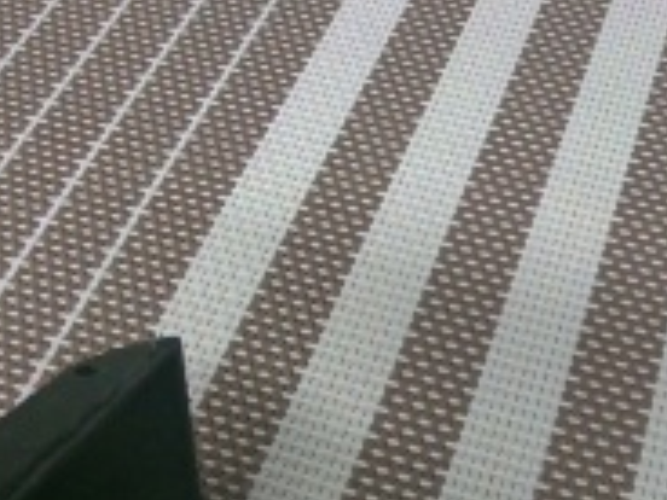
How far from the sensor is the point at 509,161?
120 mm

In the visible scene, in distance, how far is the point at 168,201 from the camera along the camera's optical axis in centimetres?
12.7

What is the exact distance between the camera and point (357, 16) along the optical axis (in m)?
0.143

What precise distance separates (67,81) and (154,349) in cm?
7.8

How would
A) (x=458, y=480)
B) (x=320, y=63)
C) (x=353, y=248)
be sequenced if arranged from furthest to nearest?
(x=320, y=63), (x=353, y=248), (x=458, y=480)

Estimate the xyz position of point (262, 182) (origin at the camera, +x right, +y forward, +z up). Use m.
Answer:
(-0.010, 0.126, 0.010)

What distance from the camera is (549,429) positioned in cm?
9.6

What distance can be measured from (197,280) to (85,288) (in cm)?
1.6

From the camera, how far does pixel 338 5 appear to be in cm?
14.5

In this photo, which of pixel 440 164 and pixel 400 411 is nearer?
pixel 400 411

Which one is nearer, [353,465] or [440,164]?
[353,465]

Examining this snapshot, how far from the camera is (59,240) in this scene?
0.415ft

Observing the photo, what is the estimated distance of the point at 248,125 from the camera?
0.436 feet

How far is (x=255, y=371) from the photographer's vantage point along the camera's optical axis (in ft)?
0.356

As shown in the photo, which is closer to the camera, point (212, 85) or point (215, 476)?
point (215, 476)

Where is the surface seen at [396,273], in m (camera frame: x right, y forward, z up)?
(0.009, 0.113, -0.003)

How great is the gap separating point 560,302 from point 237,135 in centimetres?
5.8

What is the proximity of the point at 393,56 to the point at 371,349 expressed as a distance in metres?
0.055

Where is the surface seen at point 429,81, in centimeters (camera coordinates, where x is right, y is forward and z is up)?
(1.6, 13.2, 2.8)

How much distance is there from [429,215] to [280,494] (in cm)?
4.5

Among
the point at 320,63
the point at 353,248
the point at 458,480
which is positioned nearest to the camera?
the point at 458,480

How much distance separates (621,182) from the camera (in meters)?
0.114

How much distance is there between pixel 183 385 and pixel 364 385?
0.093ft
